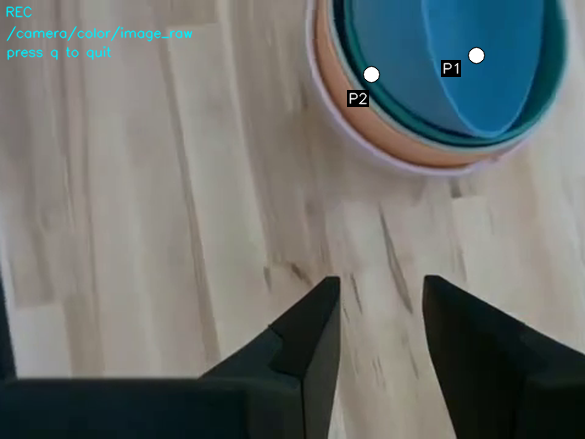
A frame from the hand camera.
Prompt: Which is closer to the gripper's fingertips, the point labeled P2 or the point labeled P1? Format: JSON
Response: {"value": "point labeled P2"}

